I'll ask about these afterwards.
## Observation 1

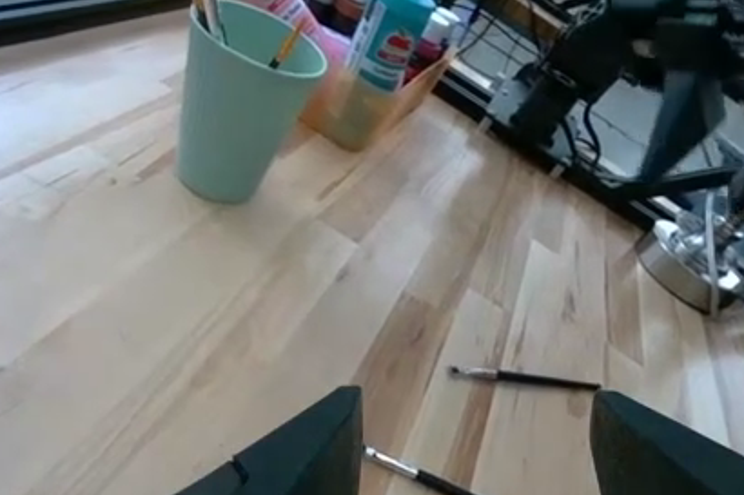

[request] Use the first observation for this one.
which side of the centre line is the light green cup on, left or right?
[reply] left
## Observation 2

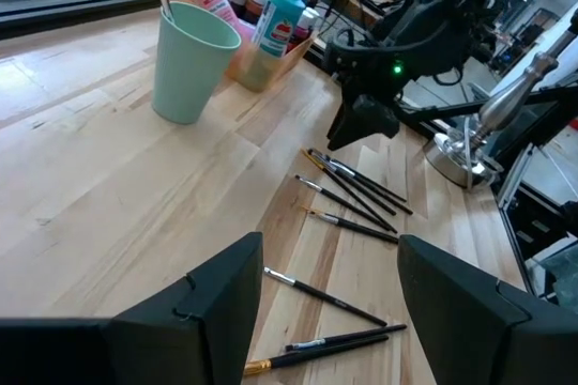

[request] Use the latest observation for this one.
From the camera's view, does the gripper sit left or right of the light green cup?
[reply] right
